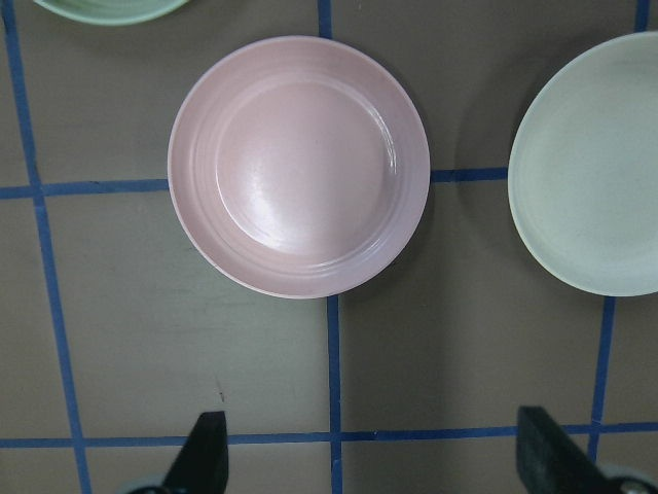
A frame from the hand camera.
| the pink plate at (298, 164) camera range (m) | 0.387 |
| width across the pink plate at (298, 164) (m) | 0.202 |
